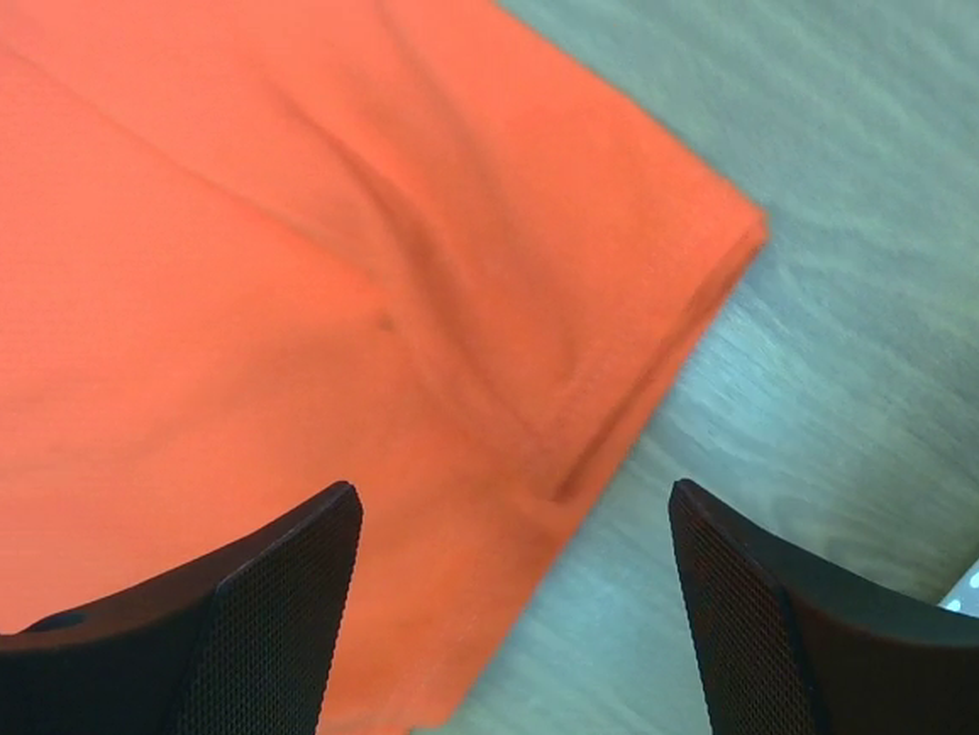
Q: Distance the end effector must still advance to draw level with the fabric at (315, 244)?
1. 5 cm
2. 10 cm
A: 2. 10 cm
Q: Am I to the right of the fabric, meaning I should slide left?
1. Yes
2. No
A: 1. Yes
